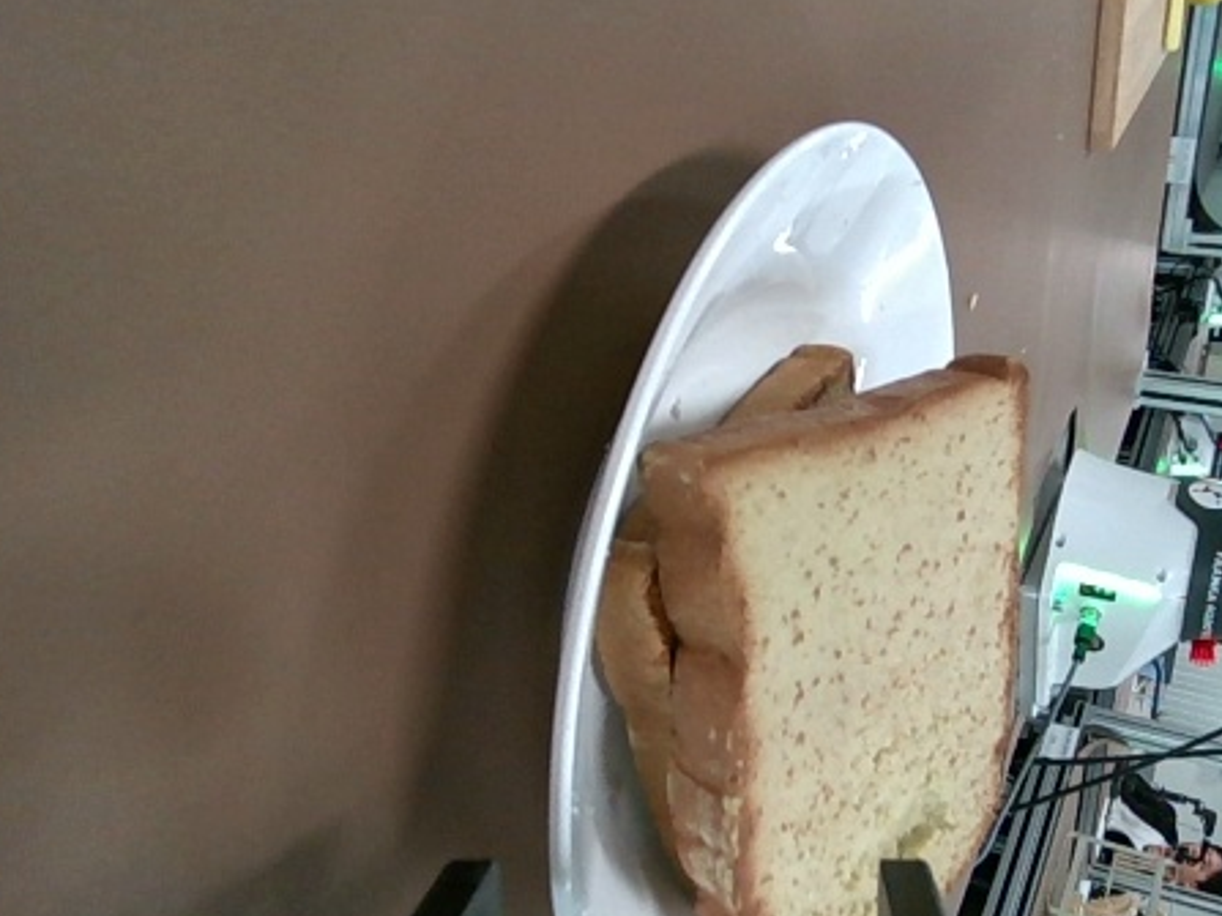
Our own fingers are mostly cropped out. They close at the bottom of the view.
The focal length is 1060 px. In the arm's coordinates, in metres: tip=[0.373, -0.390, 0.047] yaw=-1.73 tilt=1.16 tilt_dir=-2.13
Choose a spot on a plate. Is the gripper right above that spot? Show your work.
Plate: at (821, 252)
Where the gripper would land: (425, 814)
Error right in the image ≈ 0.141 m
Error up in the image ≈ 0.069 m
Image right, in the arm's axes = (cos(yaw), sin(yaw)) = (cos(-1.73), sin(-1.73)) = (-0.159, -0.987)
Image up, in the arm's axes = (-sin(yaw), cos(yaw)) = (0.987, -0.159)
Move = error right * image right + error up * image up = 0.141 * (-0.159, -0.987) + 0.069 * (0.987, -0.159) = (0.046, -0.150) m
Goal = tip + move = (0.373, -0.390) + (0.046, -0.150) = (0.419, -0.540) m
Distance to move = sqrt(0.046^2 + (-0.150)^2) = 0.157 m
Lined up (within 0.02 m)? 0.157 >= 0.02, so no
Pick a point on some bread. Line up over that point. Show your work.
Bread: at (835, 540)
Where the gripper would land: (425, 814)
Error right in the image ≈ 0.073 m
Error up in the image ≈ 0.029 m
Image right, in the arm's axes = (cos(yaw), sin(yaw)) = (cos(-1.73), sin(-1.73)) = (-0.159, -0.987)
Image up, in the arm's axes = (-sin(yaw), cos(yaw)) = (0.987, -0.159)
Move = error right * image right + error up * image up = 0.073 * (-0.159, -0.987) + 0.029 * (0.987, -0.159) = (0.017, -0.077) m
Goal = tip + move = (0.373, -0.390) + (0.017, -0.077) = (0.390, -0.467) m
Distance to move = sqrt(0.017^2 + (-0.077)^2) = 0.079 m
Lined up before the move (within 0.02 m)? 0.079 >= 0.02, so no
